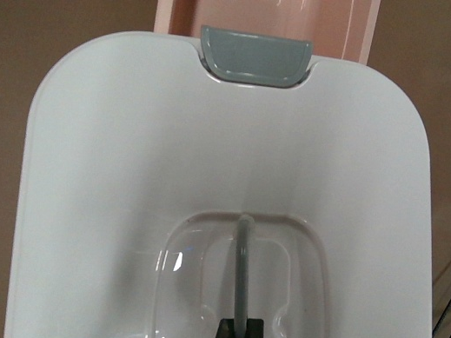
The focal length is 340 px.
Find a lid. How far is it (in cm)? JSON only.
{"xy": [111, 173], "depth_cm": 17.3}
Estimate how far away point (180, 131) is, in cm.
17.9
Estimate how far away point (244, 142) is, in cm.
18.7
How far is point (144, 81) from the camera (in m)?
0.167
